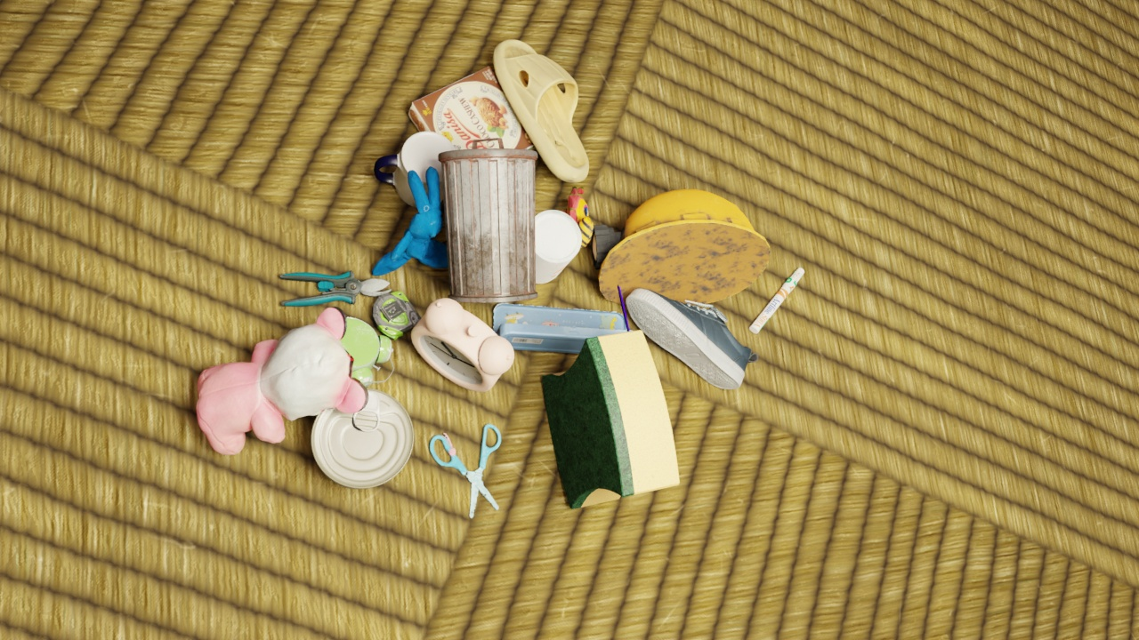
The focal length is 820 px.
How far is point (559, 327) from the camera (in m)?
1.167
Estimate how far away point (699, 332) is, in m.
1.198
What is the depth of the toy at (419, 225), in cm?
112.5
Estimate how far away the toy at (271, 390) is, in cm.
101.9
